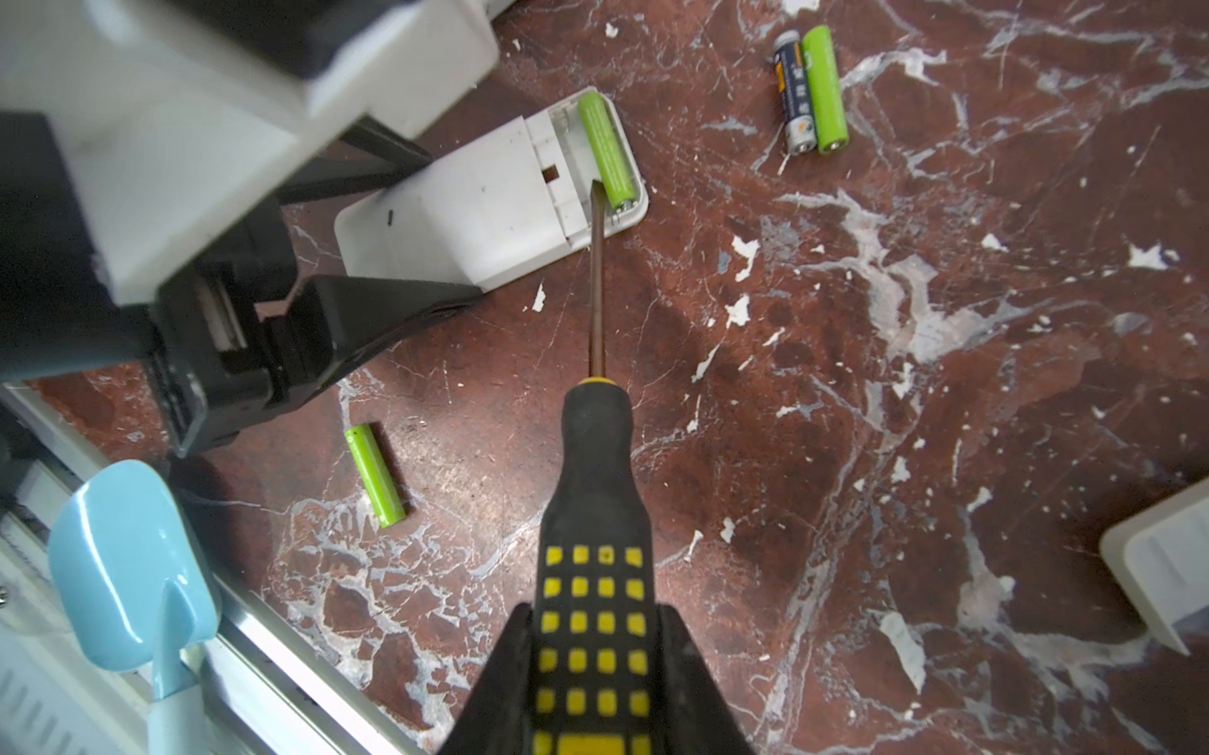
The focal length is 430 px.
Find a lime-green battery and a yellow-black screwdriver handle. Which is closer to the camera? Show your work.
Lime-green battery: at (367, 454), depth ≈ 18.4 cm
Yellow-black screwdriver handle: at (594, 685), depth ≈ 6.5 cm
Depths: 6.5 < 18.4
Closer to the camera: yellow-black screwdriver handle
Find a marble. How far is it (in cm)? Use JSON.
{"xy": [917, 402], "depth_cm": 16.2}
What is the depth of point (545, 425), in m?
0.182
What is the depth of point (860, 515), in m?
0.163
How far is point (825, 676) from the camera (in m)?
0.163
